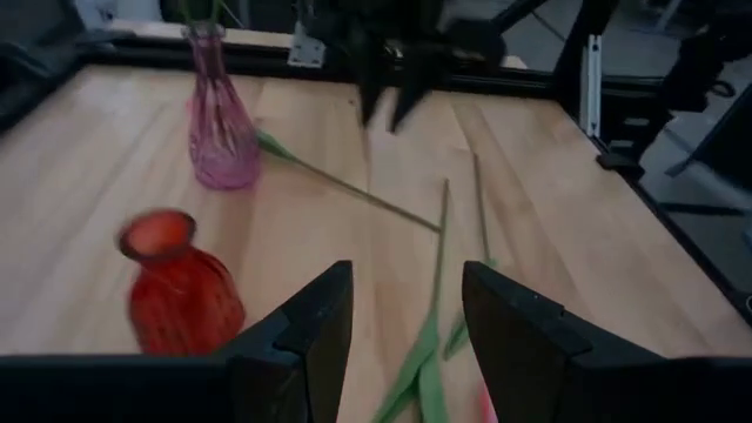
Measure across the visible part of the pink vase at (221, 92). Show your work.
Actual span ≈ 15.1 cm
Opposite edges: (219, 26), (225, 189)
Apparent span = sqrt((225 - 219)^2 + (189 - 26)^2) = 163 px
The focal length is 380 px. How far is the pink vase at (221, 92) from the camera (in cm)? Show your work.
Depth = focal length * actual span / apparent span = 380 * 15.1 / 163 = 35.2 cm
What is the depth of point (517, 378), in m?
0.074
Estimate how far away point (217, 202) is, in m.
0.374
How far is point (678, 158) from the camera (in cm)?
233.2
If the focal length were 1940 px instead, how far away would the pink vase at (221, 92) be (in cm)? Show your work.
Depth = focal length * actual span / apparent span = 1940 * 15.1 / 163 = 179.7 cm
